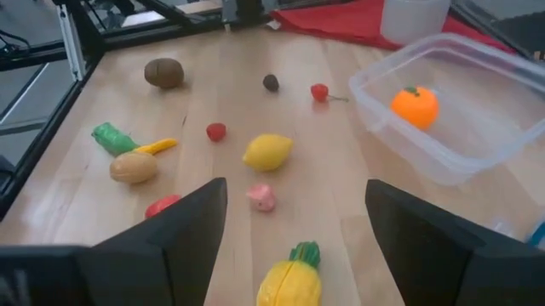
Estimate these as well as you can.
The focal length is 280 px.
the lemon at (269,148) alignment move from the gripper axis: 1.4cm to the left / 5.3cm down
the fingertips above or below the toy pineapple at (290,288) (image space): above
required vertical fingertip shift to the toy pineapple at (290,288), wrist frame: 11.8cm down
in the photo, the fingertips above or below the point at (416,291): above
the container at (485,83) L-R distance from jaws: 28.6cm to the right
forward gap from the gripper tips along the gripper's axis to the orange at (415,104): 21.4cm
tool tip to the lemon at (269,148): 20.9cm
